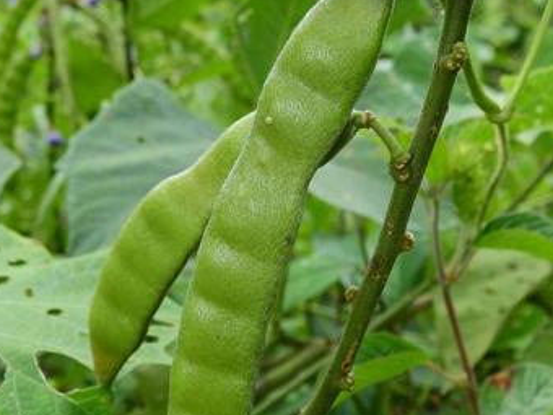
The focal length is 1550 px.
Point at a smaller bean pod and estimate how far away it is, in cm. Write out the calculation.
Location: (155, 251)
Endpoints: (96, 375), (249, 114)
Size in pixels = sqrt((249 - 96)^2 + (375 - 114)^2) = 303 px
Real size: about 5.7 cm
Distance = focal length * real size / size in pixels = 1550 * 5.7 / 303 = 29.2 cm
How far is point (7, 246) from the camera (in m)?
0.382
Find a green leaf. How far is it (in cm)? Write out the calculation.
Location: (126, 160)
Endpoints: (69, 249), (173, 98)
Size in pixels = sqrt((173 - 69)^2 + (249 - 98)^2) = 183 px
Real size: about 5.2 cm
Distance = focal length * real size / size in pixels = 1550 * 5.2 / 183 = 44.0 cm
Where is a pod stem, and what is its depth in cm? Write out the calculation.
Location: (389, 144)
Endpoints: (365, 111), (407, 174)
Size in pixels = sqrt((407 - 365)^2 + (174 - 111)^2) = 76 px
Real size: about 1.4 cm
Distance = focal length * real size / size in pixels = 1550 * 1.4 / 76 = 28.6 cm
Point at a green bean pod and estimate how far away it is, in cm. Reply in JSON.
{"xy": [261, 251], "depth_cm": 26.7}
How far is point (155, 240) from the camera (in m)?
0.293
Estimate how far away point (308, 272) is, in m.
0.489
